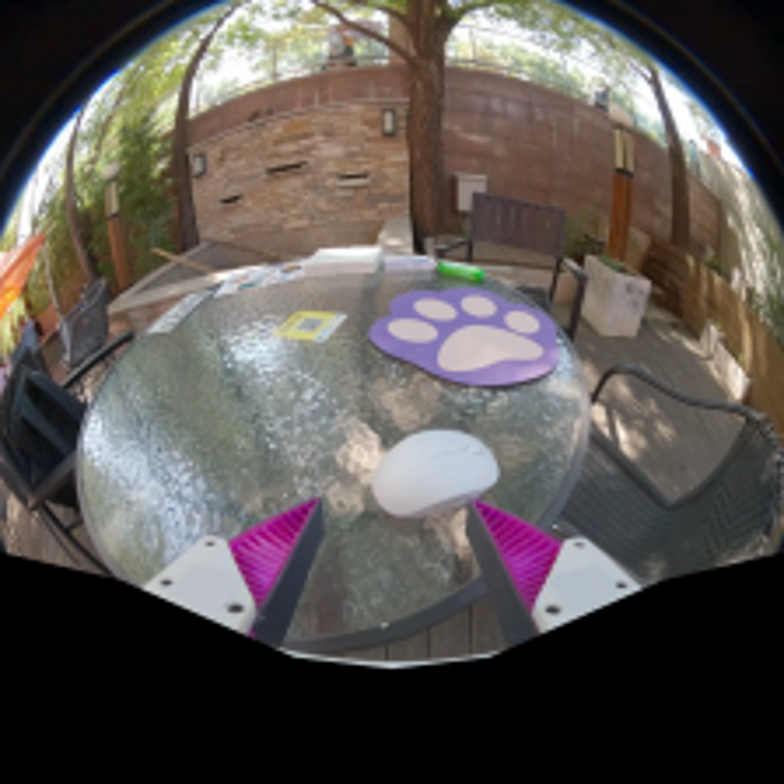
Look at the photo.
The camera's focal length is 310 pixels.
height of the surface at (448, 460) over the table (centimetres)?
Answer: About 3.2 cm
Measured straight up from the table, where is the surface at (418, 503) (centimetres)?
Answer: About 1.8 cm
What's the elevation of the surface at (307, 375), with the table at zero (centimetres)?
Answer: About 0.0 cm
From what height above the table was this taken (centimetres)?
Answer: About 20.7 cm
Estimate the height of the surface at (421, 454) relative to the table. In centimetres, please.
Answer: About 3.4 cm
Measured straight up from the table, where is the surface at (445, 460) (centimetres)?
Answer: About 3.2 cm
